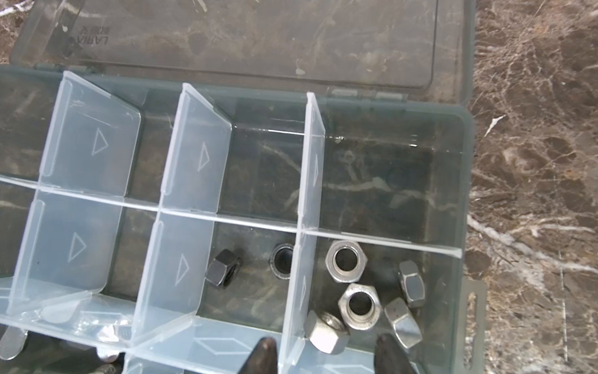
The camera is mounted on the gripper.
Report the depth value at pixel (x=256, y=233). Around 19 cm.
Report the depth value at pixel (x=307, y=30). Around 21 cm.
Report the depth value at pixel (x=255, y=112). Around 18 cm.
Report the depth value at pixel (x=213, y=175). Around 19 cm.
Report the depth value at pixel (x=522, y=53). Around 17 cm.
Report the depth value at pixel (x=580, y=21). Around 16 cm.
